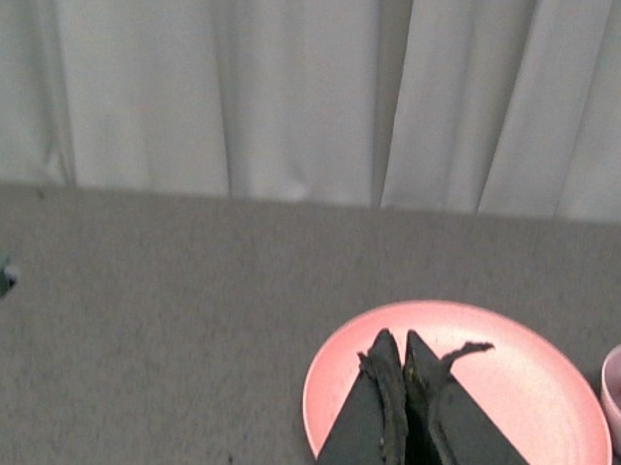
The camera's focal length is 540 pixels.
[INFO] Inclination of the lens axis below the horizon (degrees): 33 deg
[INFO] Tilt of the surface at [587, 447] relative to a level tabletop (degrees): 41 deg
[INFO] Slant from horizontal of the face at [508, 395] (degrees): 3 deg
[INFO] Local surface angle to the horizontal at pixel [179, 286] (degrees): 0 deg
